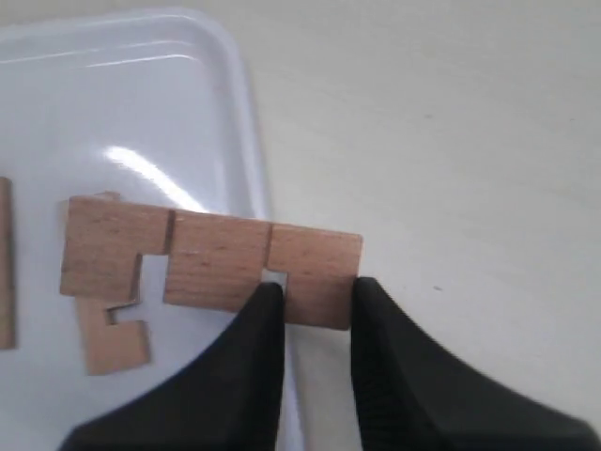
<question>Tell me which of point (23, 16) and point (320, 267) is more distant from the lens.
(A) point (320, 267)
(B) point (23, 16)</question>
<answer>B</answer>
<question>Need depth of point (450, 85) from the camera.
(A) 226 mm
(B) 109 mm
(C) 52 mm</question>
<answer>A</answer>
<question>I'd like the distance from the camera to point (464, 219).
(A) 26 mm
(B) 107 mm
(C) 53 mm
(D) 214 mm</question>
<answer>D</answer>
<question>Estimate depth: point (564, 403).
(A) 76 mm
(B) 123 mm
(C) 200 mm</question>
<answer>C</answer>
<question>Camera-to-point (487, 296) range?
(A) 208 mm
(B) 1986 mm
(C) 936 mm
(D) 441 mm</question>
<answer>A</answer>
